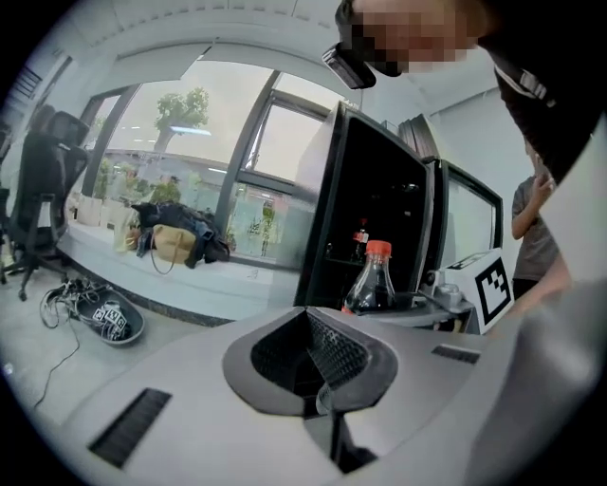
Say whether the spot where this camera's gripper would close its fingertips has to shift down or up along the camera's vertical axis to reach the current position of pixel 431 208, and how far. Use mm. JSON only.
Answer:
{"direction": "up", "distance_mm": 153}

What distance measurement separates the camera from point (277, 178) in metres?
1.030

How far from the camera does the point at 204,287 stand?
2.335 ft

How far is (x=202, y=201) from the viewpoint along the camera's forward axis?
0.945 metres

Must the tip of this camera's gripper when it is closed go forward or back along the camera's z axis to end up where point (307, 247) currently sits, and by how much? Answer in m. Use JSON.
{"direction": "forward", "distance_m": 0.151}

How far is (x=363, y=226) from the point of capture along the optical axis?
0.523 meters

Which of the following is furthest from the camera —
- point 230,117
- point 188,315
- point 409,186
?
point 230,117

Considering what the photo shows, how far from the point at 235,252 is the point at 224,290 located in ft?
1.211

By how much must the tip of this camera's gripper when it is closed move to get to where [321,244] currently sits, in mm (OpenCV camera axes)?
(23, -46, 147)

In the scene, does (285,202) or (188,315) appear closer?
(188,315)

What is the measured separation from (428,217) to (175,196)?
1.549 metres

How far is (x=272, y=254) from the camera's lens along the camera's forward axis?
3.748ft

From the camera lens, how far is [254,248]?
109.8 centimetres

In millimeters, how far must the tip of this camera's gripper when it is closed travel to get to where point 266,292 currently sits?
790

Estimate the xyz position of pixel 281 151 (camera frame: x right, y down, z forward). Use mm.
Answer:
(-195, -763, 1101)

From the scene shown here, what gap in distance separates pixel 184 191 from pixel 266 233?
2.528 feet

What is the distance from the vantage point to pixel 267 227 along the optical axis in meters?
1.113

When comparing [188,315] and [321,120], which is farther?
[321,120]

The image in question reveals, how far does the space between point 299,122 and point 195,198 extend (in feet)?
3.667

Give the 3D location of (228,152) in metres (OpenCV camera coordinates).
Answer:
(-0.601, -0.699, 0.951)

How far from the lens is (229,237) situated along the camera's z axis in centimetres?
103.6

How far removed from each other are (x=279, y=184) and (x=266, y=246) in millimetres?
493

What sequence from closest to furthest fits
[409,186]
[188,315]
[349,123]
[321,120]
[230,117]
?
[349,123] < [409,186] < [188,315] < [230,117] < [321,120]

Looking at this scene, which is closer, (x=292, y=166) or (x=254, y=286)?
(x=254, y=286)

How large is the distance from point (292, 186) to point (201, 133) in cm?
93.9

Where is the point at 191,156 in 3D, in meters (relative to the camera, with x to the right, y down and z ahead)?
(-0.934, -0.700, 0.901)

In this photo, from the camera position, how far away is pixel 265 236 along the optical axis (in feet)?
3.653
